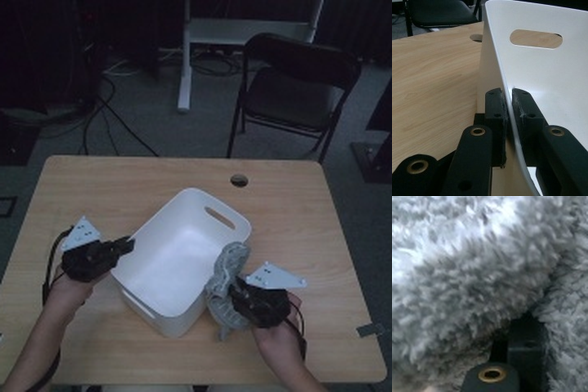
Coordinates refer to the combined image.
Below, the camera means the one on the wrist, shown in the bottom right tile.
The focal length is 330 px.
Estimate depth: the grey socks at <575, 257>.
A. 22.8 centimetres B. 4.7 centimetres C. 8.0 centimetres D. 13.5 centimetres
C. 8.0 centimetres
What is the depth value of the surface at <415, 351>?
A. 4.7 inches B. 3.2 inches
B. 3.2 inches
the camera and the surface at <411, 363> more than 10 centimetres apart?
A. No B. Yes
A. No
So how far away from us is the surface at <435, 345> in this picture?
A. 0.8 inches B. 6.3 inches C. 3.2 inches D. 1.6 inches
C. 3.2 inches
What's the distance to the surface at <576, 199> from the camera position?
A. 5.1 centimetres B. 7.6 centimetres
B. 7.6 centimetres
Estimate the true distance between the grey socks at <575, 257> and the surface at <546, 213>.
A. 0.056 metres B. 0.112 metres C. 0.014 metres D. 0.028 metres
C. 0.014 metres
